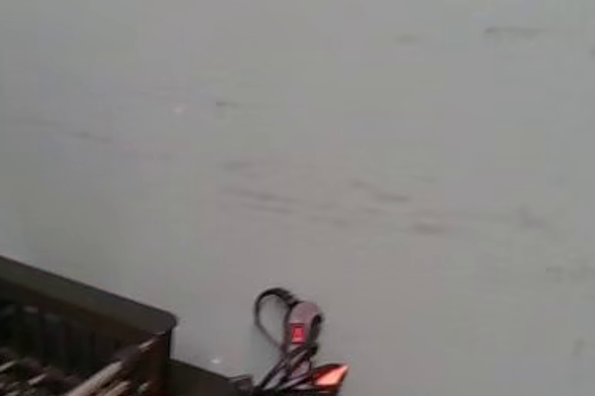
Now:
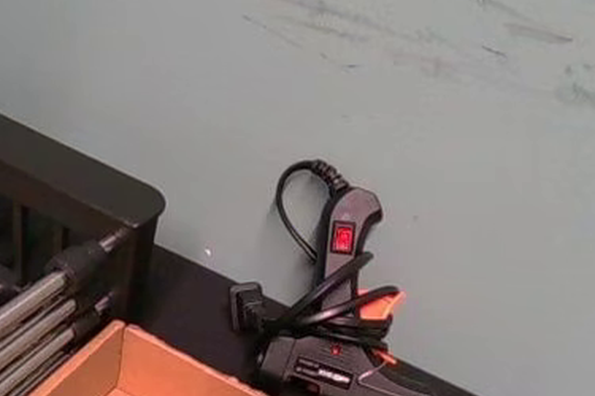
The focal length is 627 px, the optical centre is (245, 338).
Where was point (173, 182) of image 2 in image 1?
[187, 315]
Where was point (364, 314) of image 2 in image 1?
[319, 381]
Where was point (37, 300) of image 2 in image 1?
[102, 380]
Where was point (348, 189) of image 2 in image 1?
[298, 302]
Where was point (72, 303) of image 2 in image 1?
[124, 383]
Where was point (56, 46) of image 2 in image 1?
[105, 237]
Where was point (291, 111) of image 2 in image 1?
[257, 259]
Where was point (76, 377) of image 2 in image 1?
out of view
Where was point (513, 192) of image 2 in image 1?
[401, 291]
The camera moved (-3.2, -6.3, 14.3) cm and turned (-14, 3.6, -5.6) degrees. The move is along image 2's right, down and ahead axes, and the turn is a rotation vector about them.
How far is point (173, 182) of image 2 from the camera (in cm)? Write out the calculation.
Match in image 1: (187, 315)
Lens distortion: small
With the camera's turn undone = (187, 315) rotated by (14, -3.6, 5.6) degrees = (154, 148)
Disparity in y = 148 - 182 = -34 px
Pixels from centre = 148 - 338 = -190 px
Depth = (focal length * move down - pixels from centre * move ahead) / disparity = (627 * (-6.3) - (-190) * 14.3) / (-34) = (-3950.1 - (-2717)) / (-34) = -1233.1 / (-34) = 36.3 cm
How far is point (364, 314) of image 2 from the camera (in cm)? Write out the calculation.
Match in image 1: (319, 381)
Lens distortion: small
With the camera's turn undone = (319, 381) rotated by (14, -3.6, 5.6) degrees = (283, 232)
Disparity in y = 232 - 314 = -82 px
Pixels from centre = 232 - 338 = -106 px
Depth = (focal length * move down - pixels from centre * move ahead) / disparity = (627 * (-6.3) - (-106) * 14.3) / (-82) = (-3950.1 - (-1515.8)) / (-82) = -2434.3 / (-82) = 29.7 cm
